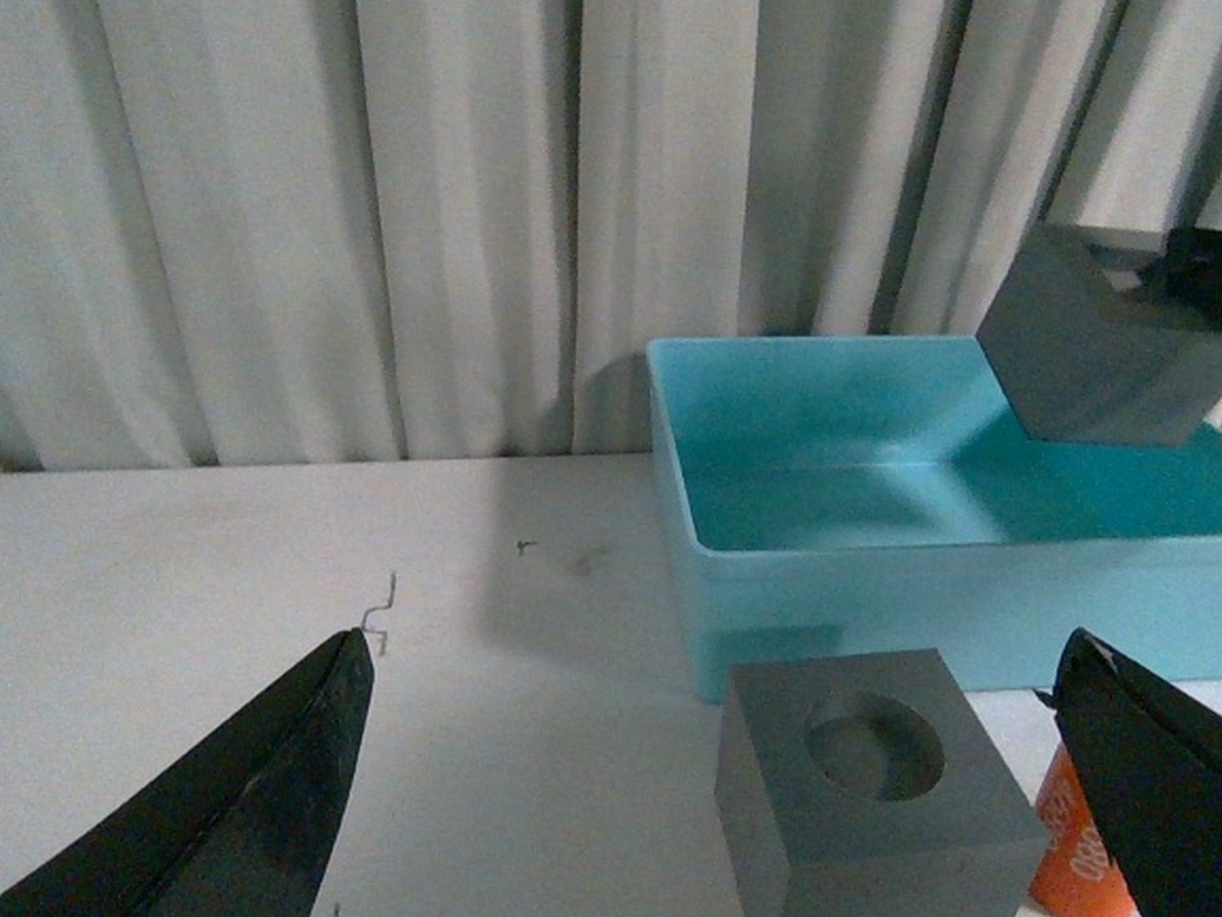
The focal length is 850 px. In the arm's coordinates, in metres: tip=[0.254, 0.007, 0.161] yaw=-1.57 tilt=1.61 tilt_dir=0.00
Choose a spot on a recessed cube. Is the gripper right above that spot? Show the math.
Recessed cube: pixel (882, 829)
Going straight down, the gripper lands: below the image
Offset right in the image ≈ 0.084 m
Offset up in the image ≈ 0.108 m
Image right, in the arm's axes = (cos(yaw), sin(yaw)) = (cos(-1.57), sin(-1.57)) = (0.001, -1.000)
Image up, in the arm's axes = (-sin(yaw), cos(yaw)) = (1.000, 0.001)
Move = offset right × image right + offset up × image up = 0.084 × (0.001, -1.000) + 0.108 × (1.000, 0.001) = (0.108, -0.084) m
Goal = tip + move = (0.254, 0.007) + (0.108, -0.084) = (0.362, -0.077) m
Distance to move = √(0.108² + (-0.084)²) = 0.137 m
Lined up (within 0.02 m)? 0.137 ≥ 0.02, so no
